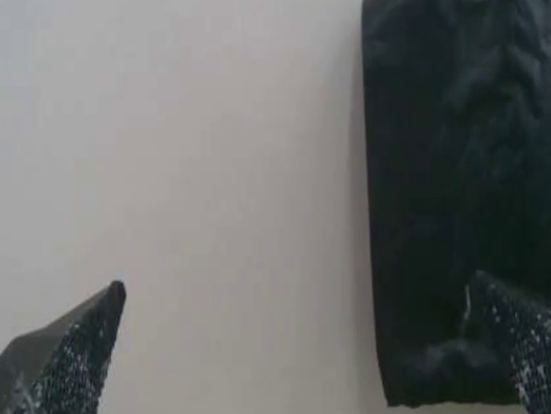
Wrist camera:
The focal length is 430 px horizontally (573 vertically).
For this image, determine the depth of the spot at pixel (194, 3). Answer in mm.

The spot at pixel (194, 3) appears at a camera distance of 403 millimetres.

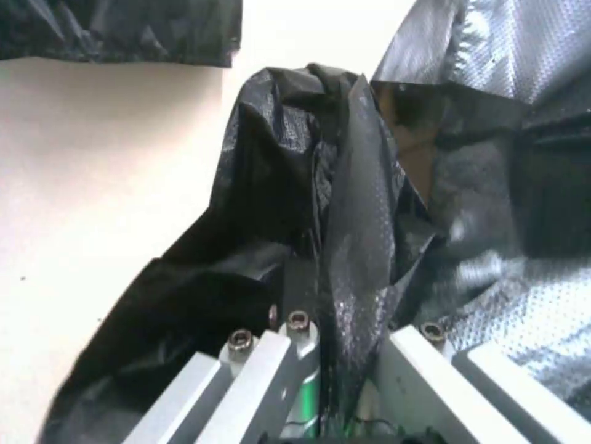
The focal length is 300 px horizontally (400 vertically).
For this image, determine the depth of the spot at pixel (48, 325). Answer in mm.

The spot at pixel (48, 325) appears at a camera distance of 338 millimetres.

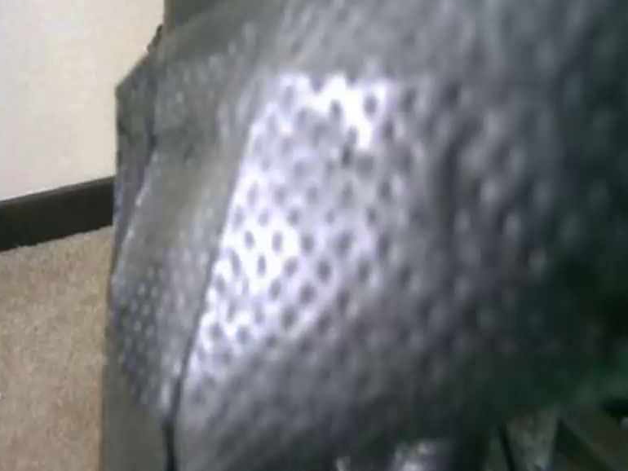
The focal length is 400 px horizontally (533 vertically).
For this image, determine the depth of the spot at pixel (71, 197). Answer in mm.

The spot at pixel (71, 197) appears at a camera distance of 484 millimetres.

